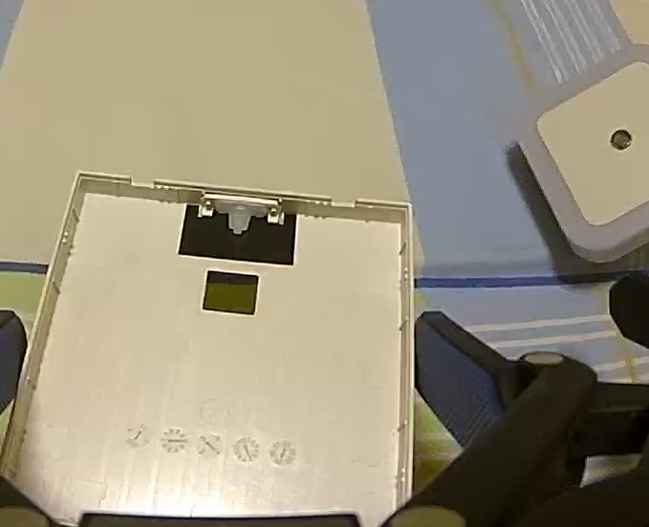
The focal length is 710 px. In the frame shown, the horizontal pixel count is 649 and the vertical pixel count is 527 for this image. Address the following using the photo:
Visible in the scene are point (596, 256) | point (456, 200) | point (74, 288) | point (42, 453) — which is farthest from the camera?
point (456, 200)

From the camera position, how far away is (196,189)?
0.173 meters

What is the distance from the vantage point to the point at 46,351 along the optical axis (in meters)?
0.150

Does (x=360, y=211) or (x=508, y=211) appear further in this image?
(x=508, y=211)

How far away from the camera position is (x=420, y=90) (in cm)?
27.3

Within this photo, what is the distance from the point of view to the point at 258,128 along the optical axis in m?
0.244

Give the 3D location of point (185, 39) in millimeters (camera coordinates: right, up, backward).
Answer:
(-52, 85, -259)

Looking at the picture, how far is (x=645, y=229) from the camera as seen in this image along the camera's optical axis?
21.4cm

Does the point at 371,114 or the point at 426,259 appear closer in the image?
the point at 426,259

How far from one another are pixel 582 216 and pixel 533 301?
0.032m

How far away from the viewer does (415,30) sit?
293 mm

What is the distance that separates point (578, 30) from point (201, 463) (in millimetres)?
280

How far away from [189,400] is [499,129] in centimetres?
17.5

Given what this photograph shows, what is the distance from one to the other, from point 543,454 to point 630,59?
197 mm

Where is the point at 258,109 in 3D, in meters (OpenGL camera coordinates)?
(-0.023, 0.055, -0.248)

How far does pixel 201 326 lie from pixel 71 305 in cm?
3.0

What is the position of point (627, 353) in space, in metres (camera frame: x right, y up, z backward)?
(0.104, -0.034, -0.228)

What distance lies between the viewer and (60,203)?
0.684 ft

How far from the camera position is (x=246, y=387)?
154 mm

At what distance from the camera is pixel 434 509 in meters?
0.069

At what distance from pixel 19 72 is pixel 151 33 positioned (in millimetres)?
54

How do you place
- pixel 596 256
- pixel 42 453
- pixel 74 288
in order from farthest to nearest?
pixel 596 256 → pixel 74 288 → pixel 42 453

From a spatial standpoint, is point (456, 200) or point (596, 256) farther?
point (456, 200)
